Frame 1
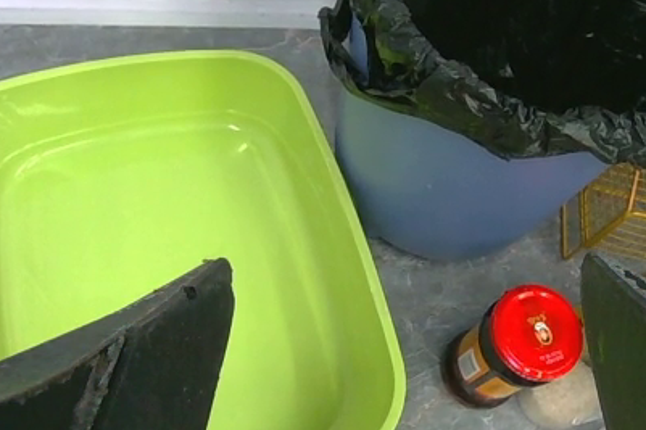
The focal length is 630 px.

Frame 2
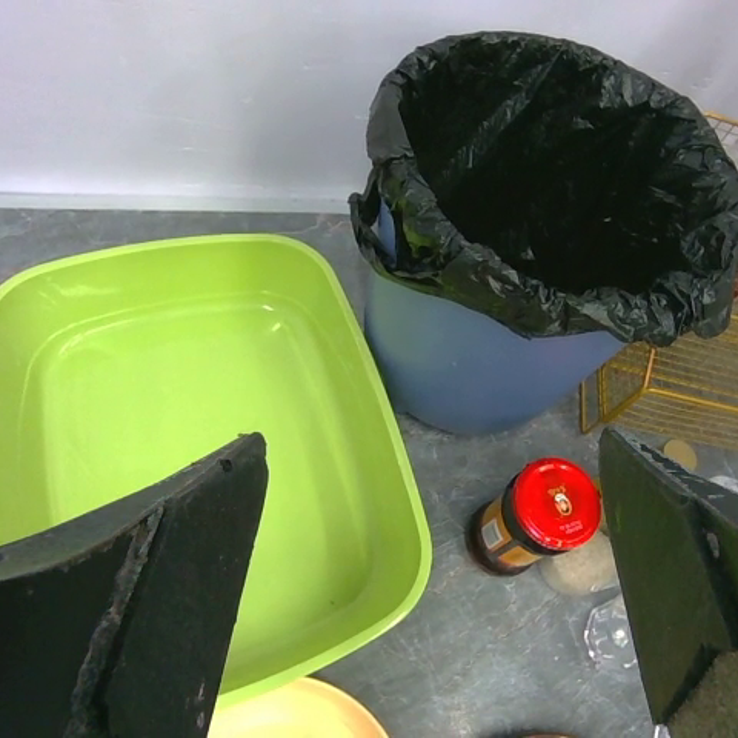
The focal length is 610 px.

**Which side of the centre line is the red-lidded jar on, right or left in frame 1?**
right

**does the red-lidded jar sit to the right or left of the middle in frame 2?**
right

